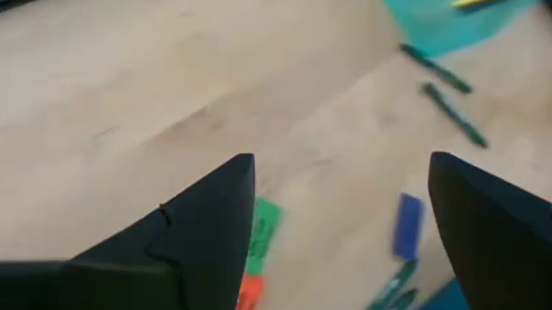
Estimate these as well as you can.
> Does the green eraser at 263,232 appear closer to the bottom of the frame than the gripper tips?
Yes.
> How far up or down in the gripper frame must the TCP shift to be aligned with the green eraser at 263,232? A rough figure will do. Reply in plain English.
The green eraser at 263,232 is 13cm down.
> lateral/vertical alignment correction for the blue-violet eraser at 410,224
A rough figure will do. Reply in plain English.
7cm to the right and 16cm down in the end effector's frame.
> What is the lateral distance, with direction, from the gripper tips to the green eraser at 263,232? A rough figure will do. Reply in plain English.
Maybe 4cm to the left.
